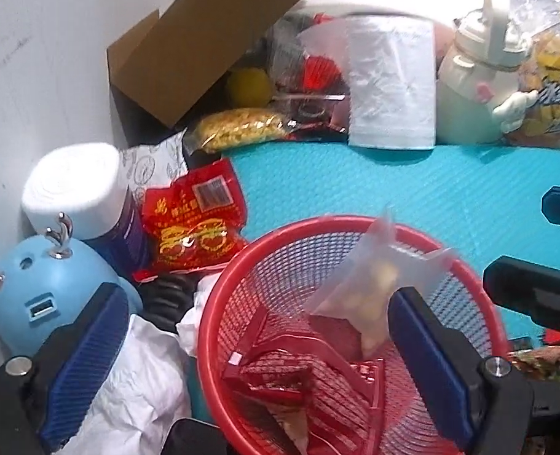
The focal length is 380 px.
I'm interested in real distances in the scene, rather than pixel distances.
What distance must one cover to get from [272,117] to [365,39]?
0.397ft

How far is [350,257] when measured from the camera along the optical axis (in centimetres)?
24.3

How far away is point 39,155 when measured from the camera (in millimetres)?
229

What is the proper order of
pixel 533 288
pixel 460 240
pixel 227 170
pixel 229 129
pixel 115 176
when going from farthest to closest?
pixel 229 129 → pixel 460 240 → pixel 227 170 → pixel 115 176 → pixel 533 288

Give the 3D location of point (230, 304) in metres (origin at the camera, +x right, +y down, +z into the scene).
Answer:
(-0.028, 0.044, 0.214)

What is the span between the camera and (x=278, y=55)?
1.204 ft

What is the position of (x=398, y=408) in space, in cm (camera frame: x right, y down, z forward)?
(7.7, 11.8, 21.6)

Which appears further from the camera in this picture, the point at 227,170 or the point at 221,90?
the point at 221,90

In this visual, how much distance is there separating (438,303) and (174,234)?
19.4cm

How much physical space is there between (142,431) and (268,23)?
340 millimetres

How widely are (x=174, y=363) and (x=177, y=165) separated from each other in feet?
0.59

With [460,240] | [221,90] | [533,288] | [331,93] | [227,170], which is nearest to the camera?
[533,288]

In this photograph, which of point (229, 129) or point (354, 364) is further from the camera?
point (229, 129)

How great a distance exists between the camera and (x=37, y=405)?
2.43 inches

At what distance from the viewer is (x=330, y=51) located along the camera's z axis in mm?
349

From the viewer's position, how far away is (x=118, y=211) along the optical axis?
0.23m

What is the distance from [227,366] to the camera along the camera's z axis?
0.594ft

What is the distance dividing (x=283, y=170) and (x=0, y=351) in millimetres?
281

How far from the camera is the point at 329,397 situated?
0.546ft

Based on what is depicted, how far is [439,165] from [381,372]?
220mm

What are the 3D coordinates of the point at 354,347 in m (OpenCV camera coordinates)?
(0.050, 0.079, 0.237)

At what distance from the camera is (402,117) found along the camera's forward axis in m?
0.33

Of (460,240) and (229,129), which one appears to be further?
(229,129)
